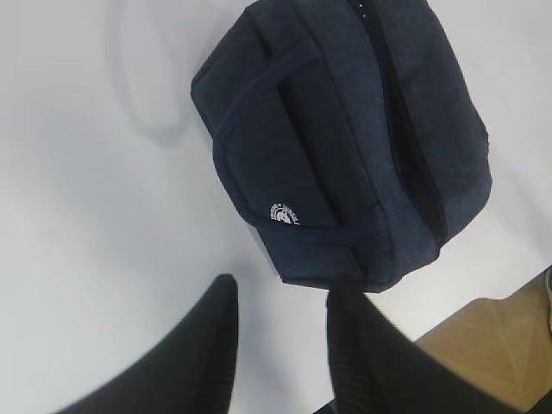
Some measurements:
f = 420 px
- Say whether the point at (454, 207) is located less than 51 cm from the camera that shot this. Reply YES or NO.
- YES.
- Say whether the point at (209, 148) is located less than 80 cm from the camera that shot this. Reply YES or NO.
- YES.
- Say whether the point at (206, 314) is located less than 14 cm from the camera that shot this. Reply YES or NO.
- YES.
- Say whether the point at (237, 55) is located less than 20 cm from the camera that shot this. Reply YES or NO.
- NO.
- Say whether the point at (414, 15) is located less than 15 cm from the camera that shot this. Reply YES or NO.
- NO.
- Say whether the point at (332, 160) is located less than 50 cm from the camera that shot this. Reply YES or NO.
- YES.
